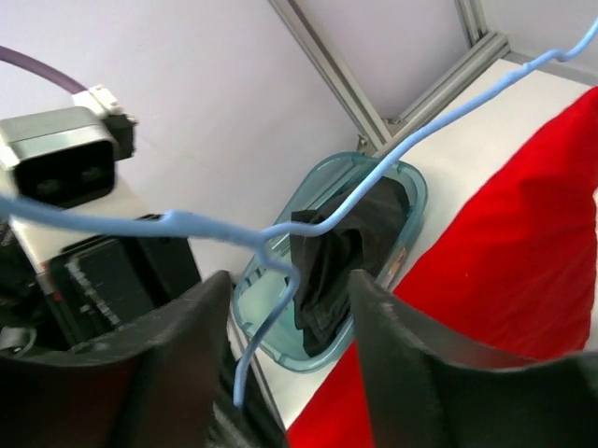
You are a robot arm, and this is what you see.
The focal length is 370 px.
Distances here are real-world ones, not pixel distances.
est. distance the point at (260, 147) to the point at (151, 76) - 209 mm
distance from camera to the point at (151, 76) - 519 mm
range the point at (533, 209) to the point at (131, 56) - 517 mm
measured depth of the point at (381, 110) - 729 mm
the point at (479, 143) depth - 615 mm
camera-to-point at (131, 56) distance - 497 mm
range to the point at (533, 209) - 203 mm
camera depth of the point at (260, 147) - 655 mm
